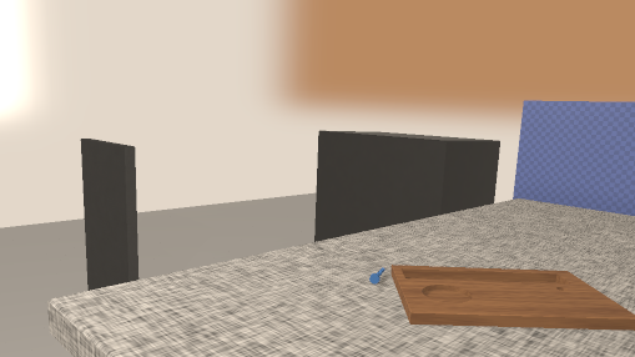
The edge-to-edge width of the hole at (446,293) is 4.2 cm.
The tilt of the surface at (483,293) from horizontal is 0°.
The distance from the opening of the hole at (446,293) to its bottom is 0.5 cm.
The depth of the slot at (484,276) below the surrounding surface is 0.8 cm.
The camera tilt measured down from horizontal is 7°.
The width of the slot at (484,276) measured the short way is 2.9 cm.
